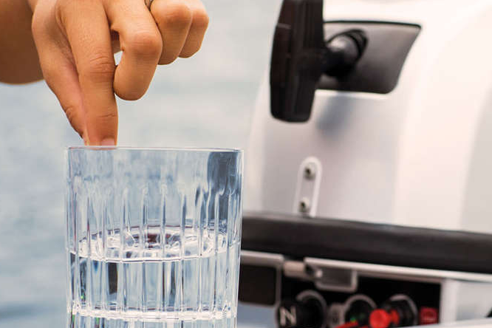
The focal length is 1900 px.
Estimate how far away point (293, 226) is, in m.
1.082
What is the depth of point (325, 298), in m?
1.098
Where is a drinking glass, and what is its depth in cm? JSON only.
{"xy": [152, 244], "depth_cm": 82.0}
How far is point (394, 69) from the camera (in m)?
1.087
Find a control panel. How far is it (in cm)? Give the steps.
Pixel: (340, 301)
Edges: (238, 292), (438, 309)
Size in pixels = √((438 - 238)² + (309 - 292)²) = 201 px
Actual size ≈ 11.5 cm
Distance from the camera = focal length · actual size / size in pixels = 1900 · 11.5 / 201 = 108.7 cm
